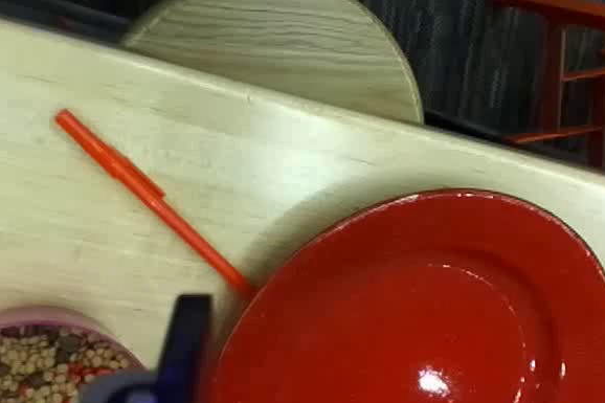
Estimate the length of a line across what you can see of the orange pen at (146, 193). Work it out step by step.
True span ~ 13.6 cm
Edge pixels: (59, 111), (253, 294)
Apparent span = sqrt((253 - 59)**2 + (294 - 111)**2) = 267 px
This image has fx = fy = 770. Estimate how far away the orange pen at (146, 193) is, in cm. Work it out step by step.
Distance from the camera = focal length * true span / apparent span = 770 * 13.6 / 267 = 39.2 cm
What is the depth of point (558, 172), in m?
0.442
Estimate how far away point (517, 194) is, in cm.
44.0
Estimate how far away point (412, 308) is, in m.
0.439
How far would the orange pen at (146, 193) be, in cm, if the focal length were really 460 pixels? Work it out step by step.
Distance from the camera = focal length * true span / apparent span = 460 * 13.6 / 267 = 23.4 cm
